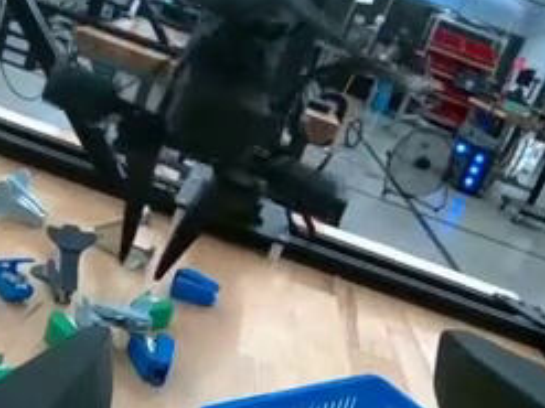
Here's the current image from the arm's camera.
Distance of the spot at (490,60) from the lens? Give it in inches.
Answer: 186.7 inches
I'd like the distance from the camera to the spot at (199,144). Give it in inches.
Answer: 15.1 inches
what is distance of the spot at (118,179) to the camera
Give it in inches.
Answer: 30.1 inches
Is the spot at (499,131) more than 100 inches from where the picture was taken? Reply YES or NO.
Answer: YES
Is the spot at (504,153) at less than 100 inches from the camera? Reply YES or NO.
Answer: NO
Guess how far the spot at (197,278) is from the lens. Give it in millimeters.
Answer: 592 millimeters
